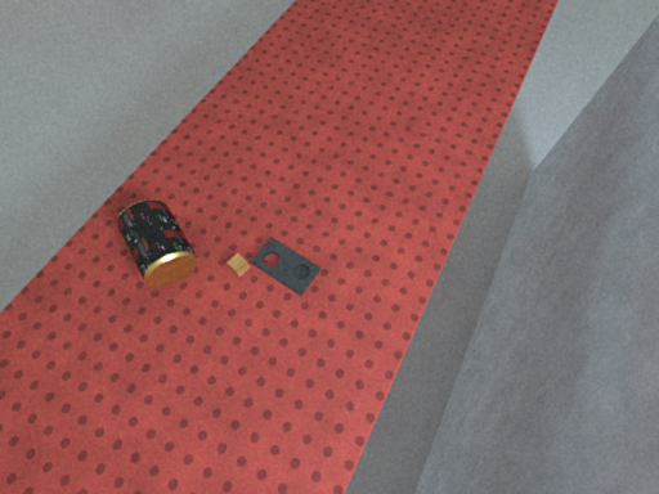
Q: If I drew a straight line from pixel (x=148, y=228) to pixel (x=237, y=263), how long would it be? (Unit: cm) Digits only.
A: 12.7
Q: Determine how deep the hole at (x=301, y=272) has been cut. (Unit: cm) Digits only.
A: 0.7
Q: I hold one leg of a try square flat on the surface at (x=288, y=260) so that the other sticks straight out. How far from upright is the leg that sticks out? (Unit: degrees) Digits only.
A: 1
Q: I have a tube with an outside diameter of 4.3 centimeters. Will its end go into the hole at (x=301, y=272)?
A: nope
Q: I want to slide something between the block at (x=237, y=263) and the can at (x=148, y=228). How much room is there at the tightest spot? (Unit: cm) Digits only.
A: 4.1
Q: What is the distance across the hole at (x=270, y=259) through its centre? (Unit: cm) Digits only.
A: 2.5
